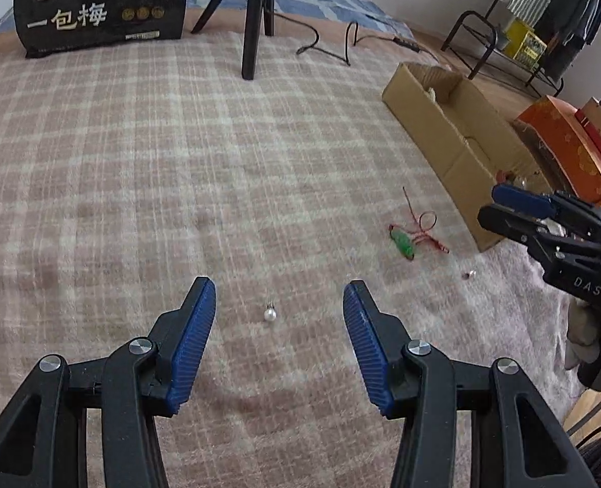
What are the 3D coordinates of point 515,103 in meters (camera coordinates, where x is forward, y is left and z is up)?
(1.711, -1.574, 0.939)

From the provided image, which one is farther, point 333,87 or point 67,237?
point 333,87

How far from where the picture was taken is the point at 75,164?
0.212 meters

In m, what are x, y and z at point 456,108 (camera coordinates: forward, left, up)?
(0.445, -0.267, 0.216)

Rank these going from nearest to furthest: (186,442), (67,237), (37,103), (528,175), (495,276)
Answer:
(186,442) → (67,237) → (37,103) → (495,276) → (528,175)

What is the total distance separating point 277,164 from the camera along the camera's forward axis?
0.923 ft

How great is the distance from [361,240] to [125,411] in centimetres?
23.8

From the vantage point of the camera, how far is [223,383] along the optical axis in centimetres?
18.5

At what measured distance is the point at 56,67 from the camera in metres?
0.250

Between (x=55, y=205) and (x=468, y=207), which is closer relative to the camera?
(x=55, y=205)

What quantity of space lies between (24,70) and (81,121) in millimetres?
160

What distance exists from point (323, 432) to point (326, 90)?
0.371 m

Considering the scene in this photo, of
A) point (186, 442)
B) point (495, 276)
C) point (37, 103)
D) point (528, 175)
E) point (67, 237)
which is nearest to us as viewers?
point (186, 442)

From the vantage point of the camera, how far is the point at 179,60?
1.032 feet

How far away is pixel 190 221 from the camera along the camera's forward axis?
22.8 centimetres

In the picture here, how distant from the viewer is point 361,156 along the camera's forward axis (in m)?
0.322

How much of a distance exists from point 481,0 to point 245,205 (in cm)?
252.5

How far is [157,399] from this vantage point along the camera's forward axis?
65mm

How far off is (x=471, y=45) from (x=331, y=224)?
251.5cm

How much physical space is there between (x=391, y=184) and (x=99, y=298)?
28.5cm

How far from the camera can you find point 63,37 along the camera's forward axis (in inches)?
9.59

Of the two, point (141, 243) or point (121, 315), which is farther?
point (141, 243)

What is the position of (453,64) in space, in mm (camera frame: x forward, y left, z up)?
(1569, -990, 1080)
